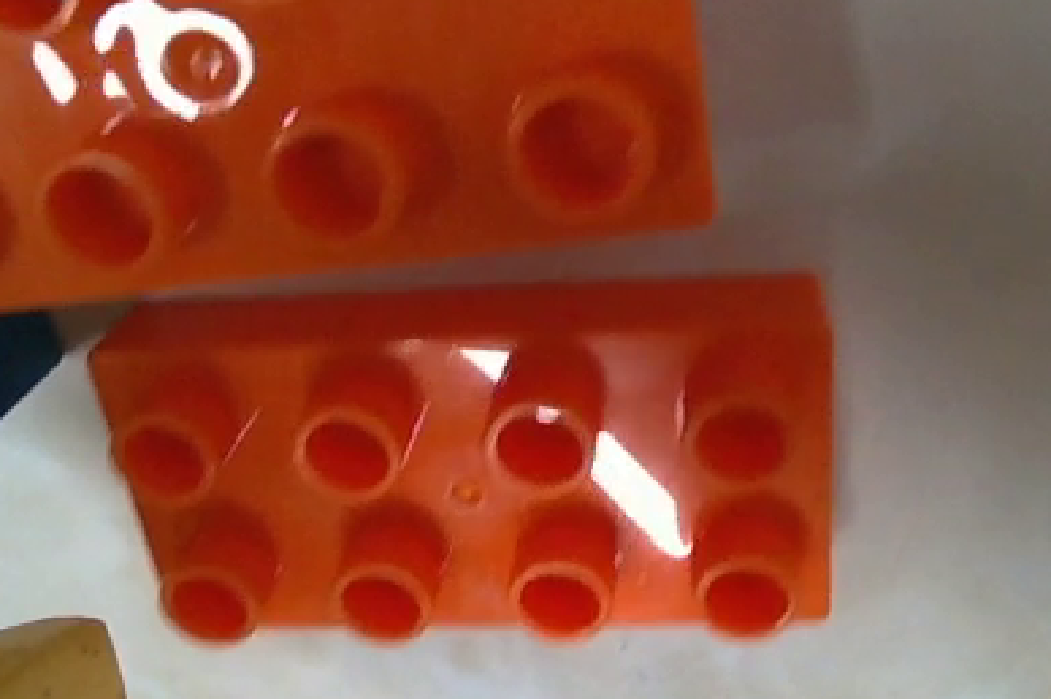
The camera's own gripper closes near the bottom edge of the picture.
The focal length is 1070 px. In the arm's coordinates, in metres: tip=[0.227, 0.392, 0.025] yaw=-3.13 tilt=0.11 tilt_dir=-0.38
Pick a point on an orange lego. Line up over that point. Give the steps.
Orange lego: pixel (356, 14)
Going straight down, the gripper lands at: (591, 656)
Offset right in the image ≈ -0.014 m
Offset up in the image ≈ 0.057 m
Image right, in the arm's axes = (cos(yaw), sin(yaw)) = (cos(-3.13), sin(-3.13)) = (-1.000, -0.012)
Image up, in the arm's axes = (-sin(yaw), cos(yaw)) = (0.012, -1.000)
Move = offset right × image right + offset up × image up = -0.014 × (-1.000, -0.012) + 0.057 × (0.012, -1.000) = (0.015, -0.057) m
New position = tip + move = (0.227, 0.392) + (0.015, -0.057) = (0.242, 0.335) m
Length of the move = √(0.015² + (-0.057)²) = 0.059 m
Lined up before the move (within 0.02 m)? 0.059 ≥ 0.02, so no
